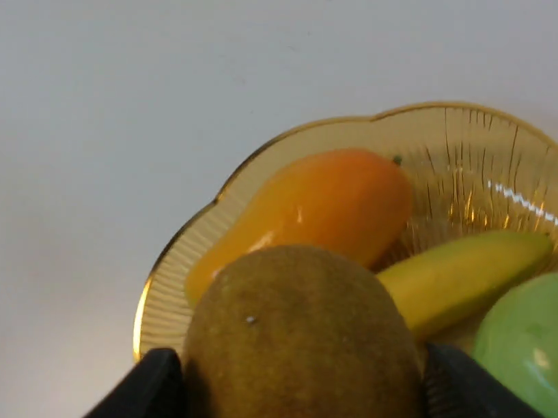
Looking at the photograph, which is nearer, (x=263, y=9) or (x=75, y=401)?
(x=75, y=401)

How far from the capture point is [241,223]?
13.09 inches

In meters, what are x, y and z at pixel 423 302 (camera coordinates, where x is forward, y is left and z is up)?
(0.277, -0.065, -0.042)

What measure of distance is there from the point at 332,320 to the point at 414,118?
0.260m

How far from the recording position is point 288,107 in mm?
422

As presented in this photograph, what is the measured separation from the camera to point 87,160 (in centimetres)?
44.3

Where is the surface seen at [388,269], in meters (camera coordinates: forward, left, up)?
(0.297, -0.053, -0.029)

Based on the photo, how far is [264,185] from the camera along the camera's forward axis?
13.50 inches

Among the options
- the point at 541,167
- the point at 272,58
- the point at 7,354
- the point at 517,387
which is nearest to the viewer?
the point at 517,387

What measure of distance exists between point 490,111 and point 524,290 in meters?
0.120

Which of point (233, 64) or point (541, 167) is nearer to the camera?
point (541, 167)

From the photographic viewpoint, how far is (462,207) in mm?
334

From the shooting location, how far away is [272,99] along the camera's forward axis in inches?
16.88

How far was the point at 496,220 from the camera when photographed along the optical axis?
0.323 m

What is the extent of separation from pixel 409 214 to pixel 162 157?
0.182m

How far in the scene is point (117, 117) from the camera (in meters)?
0.457

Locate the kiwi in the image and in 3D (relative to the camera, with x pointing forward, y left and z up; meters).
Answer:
[303, 331], at (0.108, -0.004, -0.022)

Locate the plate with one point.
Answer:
(513, 141)

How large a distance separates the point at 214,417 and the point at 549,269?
247 millimetres
